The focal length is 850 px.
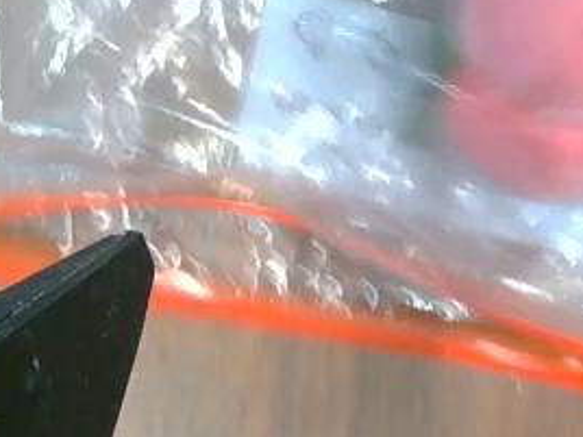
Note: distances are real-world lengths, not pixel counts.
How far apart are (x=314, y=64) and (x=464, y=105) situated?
0.04m

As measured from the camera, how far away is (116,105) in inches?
8.99

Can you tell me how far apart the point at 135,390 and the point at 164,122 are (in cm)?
7.1

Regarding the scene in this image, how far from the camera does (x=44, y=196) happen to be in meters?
0.23

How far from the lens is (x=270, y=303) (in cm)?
23.6

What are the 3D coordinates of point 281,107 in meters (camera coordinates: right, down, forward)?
(-0.002, -0.030, 0.228)

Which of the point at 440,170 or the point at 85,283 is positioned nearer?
the point at 85,283

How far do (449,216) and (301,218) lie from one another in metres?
0.04

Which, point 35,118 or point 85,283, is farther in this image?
point 35,118

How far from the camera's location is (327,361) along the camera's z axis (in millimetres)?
239

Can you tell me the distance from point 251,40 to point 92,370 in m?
0.12

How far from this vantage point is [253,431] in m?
0.24

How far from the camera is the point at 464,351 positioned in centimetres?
23.9

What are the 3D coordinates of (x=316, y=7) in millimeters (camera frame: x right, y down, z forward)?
(7, -56, 223)

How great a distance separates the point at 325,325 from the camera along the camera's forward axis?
0.779 feet

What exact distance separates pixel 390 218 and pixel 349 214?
0.037ft

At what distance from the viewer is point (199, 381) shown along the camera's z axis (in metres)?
0.24

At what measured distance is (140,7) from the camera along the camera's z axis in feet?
0.74

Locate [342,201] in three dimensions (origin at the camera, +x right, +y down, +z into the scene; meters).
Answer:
(0.014, -0.005, 0.232)

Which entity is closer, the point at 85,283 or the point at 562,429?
the point at 85,283
